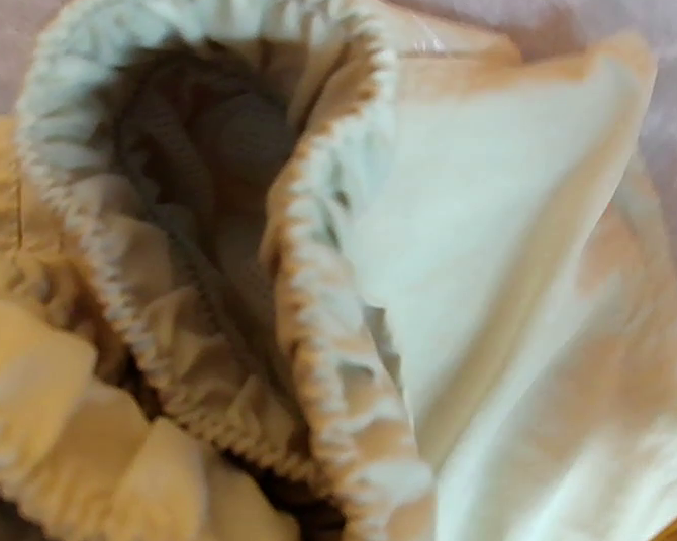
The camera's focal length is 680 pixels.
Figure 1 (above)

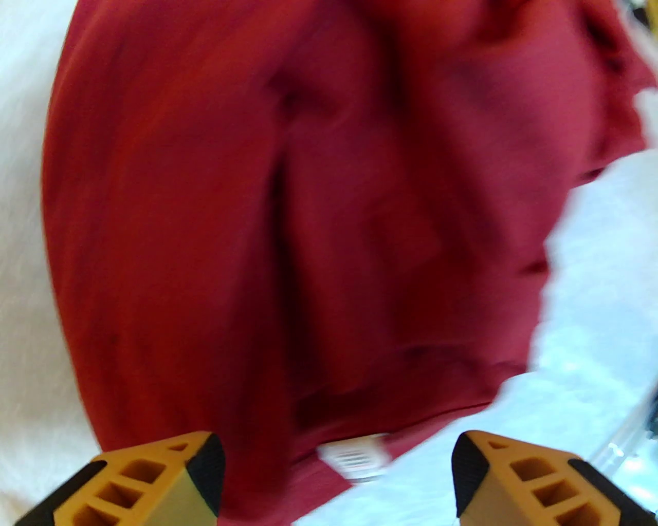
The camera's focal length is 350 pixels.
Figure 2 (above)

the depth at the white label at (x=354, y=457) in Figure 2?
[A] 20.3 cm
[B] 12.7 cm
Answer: B
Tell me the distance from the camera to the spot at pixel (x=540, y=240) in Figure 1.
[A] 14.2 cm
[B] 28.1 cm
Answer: B
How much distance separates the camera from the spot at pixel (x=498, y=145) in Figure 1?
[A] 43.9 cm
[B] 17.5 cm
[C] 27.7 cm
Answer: C
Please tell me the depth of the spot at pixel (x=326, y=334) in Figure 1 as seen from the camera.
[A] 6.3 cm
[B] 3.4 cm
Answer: A
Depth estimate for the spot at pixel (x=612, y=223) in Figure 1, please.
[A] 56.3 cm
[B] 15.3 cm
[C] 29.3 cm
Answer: C
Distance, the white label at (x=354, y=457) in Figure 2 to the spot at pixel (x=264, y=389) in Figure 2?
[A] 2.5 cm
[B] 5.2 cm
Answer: B
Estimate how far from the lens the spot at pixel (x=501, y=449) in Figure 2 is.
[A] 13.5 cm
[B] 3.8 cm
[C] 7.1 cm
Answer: C
